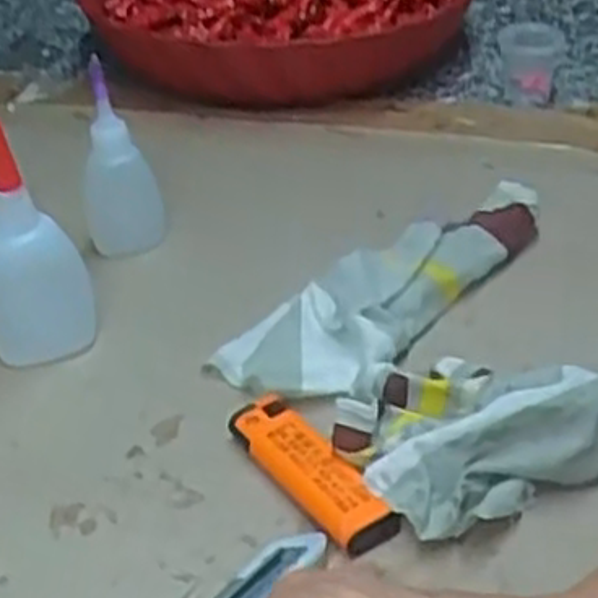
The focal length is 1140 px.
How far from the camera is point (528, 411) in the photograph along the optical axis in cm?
39.7

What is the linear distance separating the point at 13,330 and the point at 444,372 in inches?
7.12

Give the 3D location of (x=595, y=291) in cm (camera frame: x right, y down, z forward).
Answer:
(16.9, -0.4, 64.7)

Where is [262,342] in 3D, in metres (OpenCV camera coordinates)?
(-0.015, 0.018, 0.479)

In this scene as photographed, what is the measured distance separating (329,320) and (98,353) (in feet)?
0.329

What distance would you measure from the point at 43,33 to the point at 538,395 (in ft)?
1.828

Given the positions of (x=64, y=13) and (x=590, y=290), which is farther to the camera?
(x=64, y=13)

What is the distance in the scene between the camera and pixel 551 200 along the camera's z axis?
0.613m

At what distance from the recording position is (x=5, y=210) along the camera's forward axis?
459 mm

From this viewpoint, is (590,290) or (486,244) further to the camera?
(590,290)

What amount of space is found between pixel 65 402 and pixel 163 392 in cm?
3.9

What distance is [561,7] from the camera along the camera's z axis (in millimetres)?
835

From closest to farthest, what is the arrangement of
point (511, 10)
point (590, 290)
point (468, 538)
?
point (468, 538) → point (590, 290) → point (511, 10)

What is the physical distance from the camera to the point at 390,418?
1.418ft

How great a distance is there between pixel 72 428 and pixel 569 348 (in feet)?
1.081

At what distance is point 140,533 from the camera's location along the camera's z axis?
406 millimetres

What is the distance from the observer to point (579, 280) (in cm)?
64.4

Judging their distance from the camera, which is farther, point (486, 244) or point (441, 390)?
point (486, 244)

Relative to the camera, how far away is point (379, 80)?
2.283 ft

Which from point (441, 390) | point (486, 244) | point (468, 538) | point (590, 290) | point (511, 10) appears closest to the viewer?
point (468, 538)

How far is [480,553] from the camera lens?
38.5 centimetres

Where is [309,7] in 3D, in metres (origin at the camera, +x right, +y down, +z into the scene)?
(0.007, -0.178, 0.722)

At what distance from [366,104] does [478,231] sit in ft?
0.644
